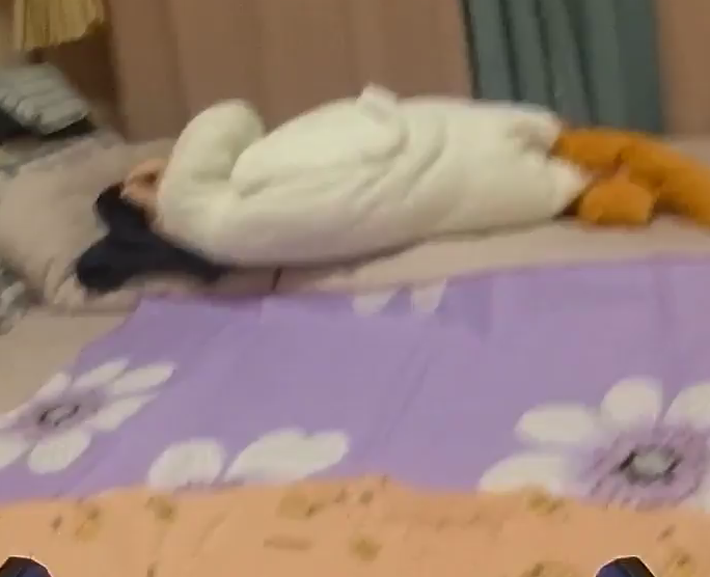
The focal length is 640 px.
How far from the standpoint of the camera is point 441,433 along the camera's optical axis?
437 millimetres

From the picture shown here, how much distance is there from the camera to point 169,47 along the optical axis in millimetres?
1508

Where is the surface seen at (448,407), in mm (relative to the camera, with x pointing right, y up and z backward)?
(70, -87, -465)

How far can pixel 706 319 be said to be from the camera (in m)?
0.536

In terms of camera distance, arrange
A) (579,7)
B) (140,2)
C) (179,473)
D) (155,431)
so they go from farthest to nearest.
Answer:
(140,2), (579,7), (155,431), (179,473)

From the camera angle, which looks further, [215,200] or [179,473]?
[215,200]

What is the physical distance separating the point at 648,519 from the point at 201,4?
149.3 centimetres

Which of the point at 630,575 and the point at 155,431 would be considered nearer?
the point at 630,575

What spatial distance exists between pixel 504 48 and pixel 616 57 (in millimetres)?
244

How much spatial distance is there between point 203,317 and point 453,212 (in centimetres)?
29.2

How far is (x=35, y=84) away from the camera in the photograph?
3.448ft

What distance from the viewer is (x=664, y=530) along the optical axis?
32.7 centimetres

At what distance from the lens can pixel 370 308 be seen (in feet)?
2.009

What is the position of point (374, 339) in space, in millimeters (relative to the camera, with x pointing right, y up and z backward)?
(17, -45, -561)

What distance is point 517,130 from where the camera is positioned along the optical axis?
77.3 cm

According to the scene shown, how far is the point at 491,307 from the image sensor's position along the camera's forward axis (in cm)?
59.1

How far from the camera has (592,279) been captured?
1.958 feet

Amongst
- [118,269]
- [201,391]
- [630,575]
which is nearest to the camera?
[630,575]

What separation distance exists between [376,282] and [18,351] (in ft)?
1.237

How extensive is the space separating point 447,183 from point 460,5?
0.787 meters

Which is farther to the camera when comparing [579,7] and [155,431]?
[579,7]

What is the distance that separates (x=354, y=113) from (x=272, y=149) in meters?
0.099

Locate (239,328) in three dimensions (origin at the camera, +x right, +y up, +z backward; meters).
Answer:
(-0.108, -0.037, -0.595)
